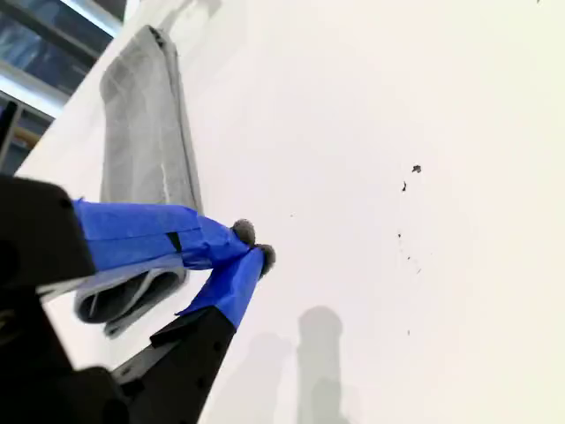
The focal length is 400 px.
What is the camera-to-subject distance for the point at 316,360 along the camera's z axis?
162 millimetres

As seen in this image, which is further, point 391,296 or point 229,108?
point 229,108

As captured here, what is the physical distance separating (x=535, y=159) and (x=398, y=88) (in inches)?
2.98

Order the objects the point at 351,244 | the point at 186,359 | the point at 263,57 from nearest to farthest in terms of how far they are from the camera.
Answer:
the point at 186,359 → the point at 351,244 → the point at 263,57

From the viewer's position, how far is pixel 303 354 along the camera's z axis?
0.168 meters

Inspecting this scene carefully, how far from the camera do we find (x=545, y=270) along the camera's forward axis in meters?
0.121

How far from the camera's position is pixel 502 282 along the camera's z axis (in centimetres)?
12.8

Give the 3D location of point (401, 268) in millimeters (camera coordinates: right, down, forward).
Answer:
(44, 22, 154)

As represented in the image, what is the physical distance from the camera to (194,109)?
0.342 metres

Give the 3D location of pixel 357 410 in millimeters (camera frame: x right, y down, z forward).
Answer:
(26, 71, 143)

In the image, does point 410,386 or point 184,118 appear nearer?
point 410,386

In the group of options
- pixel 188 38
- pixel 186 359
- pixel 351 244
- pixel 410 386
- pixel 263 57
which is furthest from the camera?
pixel 188 38

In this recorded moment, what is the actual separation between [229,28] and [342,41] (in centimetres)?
16.2

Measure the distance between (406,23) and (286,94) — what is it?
83 mm

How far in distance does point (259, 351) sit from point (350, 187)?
3.42 inches

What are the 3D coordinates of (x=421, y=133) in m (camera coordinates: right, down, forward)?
(0.058, -0.033, 0.172)

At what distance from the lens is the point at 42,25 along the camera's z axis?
2.181 metres

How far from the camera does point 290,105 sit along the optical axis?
24.8 cm

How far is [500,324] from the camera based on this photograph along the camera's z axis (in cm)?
12.4

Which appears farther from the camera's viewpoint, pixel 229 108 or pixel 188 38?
pixel 188 38

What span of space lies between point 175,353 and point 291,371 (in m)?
0.095

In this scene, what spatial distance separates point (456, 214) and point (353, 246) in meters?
0.044

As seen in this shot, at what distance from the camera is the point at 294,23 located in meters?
0.287
